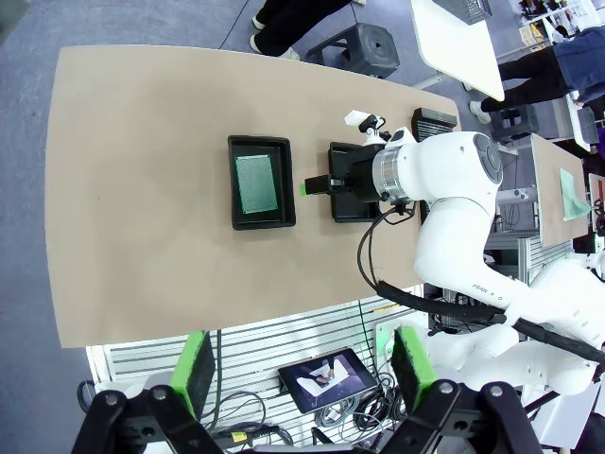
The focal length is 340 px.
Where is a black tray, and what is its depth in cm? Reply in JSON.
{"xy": [242, 146], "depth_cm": 69.4}
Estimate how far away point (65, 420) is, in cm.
113.3
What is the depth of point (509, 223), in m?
2.794
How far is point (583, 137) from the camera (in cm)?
219.4
